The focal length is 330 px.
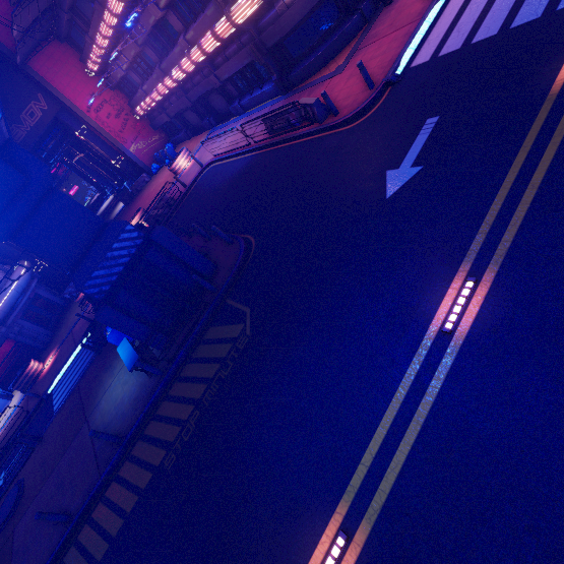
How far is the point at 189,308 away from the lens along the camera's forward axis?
12396 mm

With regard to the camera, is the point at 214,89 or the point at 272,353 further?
the point at 214,89

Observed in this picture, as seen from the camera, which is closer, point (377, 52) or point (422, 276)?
point (422, 276)

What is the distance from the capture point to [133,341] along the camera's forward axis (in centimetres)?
1459

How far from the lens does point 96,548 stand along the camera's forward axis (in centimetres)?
905

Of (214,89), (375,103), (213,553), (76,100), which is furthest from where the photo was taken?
(76,100)

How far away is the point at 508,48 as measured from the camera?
938 cm

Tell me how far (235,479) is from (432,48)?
14957 mm

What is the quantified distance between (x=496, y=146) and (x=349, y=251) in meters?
4.02

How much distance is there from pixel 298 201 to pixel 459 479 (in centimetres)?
971

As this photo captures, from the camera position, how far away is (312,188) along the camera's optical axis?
477 inches

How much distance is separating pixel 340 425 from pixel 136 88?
3373cm

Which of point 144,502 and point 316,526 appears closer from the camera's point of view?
point 316,526

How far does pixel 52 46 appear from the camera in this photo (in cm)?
2768

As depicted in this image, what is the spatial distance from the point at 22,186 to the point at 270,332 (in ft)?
28.3

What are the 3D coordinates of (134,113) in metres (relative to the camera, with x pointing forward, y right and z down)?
(31.53, -14.23, -16.18)

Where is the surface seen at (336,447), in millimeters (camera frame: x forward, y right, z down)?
(6244, 1062, 3236)

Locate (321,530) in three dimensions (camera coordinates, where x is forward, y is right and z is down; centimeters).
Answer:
(559, 70, 441)

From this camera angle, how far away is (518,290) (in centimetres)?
578

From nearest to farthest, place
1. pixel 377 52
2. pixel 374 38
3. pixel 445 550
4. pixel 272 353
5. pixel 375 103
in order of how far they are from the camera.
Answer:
1. pixel 445 550
2. pixel 272 353
3. pixel 375 103
4. pixel 377 52
5. pixel 374 38

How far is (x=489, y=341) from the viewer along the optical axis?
221 inches

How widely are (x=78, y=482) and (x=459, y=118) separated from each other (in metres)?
17.0

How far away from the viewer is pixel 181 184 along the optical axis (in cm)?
2276
